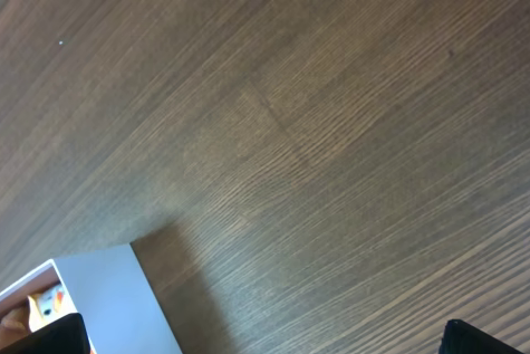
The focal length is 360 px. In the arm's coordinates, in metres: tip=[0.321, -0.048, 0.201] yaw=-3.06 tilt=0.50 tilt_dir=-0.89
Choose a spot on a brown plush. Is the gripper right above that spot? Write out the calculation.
Brown plush: at (11, 329)
Going straight down, the gripper lands at: (348, 238)
Gap right in the image ~ -0.310 m
Gap up in the image ~ -0.097 m
Image right, in the arm's axes = (cos(yaw), sin(yaw)) = (cos(-3.06), sin(-3.06)) = (-0.997, -0.082)
Image up, in the arm's axes = (-sin(yaw), cos(yaw)) = (0.082, -0.997)
Move = gap right * image right + gap up * image up = -0.310 * (-0.997, -0.082) + (-0.097) * (0.082, -0.997) = (0.301, 0.122) m
Target = tip + move = (0.321, -0.048) + (0.301, 0.122) = (0.622, 0.074) m
Length of the move = sqrt(0.301**2 + 0.122**2) = 0.325 m
Lined up (within 0.02 m)? 0.325 >= 0.02, so no
